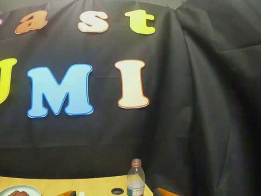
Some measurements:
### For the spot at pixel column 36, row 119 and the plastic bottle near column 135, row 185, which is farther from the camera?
the spot at pixel column 36, row 119

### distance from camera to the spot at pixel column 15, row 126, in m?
0.637 metres

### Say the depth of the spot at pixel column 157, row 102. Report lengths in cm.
82.6 centimetres

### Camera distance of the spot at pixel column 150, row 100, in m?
0.819 metres

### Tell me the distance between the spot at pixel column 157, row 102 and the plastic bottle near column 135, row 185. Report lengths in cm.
53.3 centimetres

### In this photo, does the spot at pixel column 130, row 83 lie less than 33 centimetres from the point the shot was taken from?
no

